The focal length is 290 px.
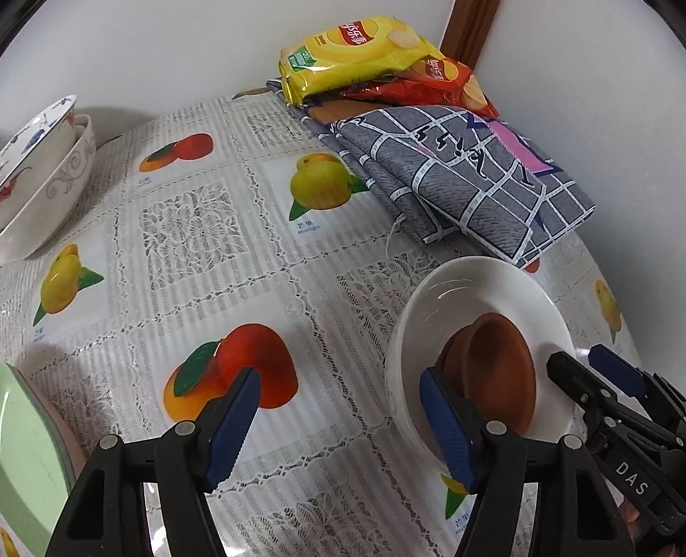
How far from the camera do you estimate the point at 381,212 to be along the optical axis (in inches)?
9.03

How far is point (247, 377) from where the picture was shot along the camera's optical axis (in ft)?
0.332

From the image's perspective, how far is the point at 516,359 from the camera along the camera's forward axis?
0.443 feet

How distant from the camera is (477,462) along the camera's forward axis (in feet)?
0.194

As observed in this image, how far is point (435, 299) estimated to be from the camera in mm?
141

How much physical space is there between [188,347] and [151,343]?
0.094 feet

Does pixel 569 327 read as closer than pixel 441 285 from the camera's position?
No

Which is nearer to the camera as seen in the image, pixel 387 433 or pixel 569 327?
pixel 387 433

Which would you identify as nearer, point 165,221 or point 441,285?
point 441,285

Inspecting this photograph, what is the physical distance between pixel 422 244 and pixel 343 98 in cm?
22.2

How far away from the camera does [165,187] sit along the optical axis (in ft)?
0.695

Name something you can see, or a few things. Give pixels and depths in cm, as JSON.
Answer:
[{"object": "tablecloth", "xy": [272, 273], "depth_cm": 18.7}, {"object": "white bowl", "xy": [475, 301], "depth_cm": 15.2}, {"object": "brown saucer", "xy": [498, 370], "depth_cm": 13.2}]

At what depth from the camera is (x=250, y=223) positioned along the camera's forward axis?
0.672 ft

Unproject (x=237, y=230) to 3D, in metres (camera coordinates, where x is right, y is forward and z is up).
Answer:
(-0.079, 0.200, 0.037)

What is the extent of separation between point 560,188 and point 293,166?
29.7 centimetres

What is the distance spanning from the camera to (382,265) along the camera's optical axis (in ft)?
0.661

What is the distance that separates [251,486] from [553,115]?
23.39 inches

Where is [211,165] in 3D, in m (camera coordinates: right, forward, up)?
(-0.122, 0.231, 0.107)
